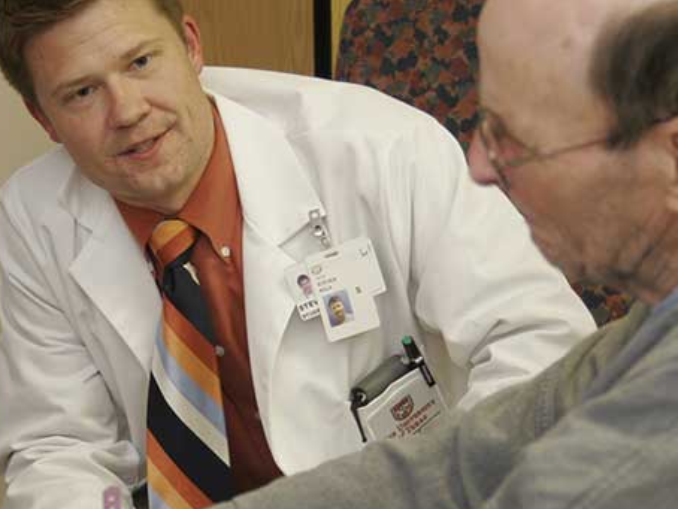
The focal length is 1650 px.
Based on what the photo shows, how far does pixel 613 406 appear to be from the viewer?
1192 mm

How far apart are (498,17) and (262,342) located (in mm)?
803

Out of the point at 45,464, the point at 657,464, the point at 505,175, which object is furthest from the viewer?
the point at 45,464

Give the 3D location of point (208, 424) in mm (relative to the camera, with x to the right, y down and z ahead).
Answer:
(-163, 212, 2053)

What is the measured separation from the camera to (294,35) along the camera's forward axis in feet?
10.7

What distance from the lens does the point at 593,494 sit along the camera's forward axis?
1.14 meters

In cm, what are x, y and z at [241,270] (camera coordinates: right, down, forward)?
(-13, 2, 213)

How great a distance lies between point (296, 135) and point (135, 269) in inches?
11.1

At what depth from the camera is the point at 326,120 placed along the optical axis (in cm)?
222

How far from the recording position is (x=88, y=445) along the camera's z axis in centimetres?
212

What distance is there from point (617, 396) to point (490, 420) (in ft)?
0.99

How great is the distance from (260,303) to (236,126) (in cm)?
27

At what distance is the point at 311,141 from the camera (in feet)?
7.20

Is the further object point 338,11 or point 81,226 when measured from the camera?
point 338,11

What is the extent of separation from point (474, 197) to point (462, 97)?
291 millimetres

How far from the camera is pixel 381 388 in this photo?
6.82 feet

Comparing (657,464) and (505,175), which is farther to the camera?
(505,175)

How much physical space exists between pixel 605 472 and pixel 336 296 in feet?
3.16

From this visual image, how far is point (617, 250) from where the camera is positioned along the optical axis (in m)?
1.36

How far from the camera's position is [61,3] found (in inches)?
80.7

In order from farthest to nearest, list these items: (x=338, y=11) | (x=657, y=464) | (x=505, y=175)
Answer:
1. (x=338, y=11)
2. (x=505, y=175)
3. (x=657, y=464)

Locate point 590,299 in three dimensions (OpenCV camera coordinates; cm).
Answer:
(34, 6, 229)

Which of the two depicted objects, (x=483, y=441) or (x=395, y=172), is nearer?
(x=483, y=441)
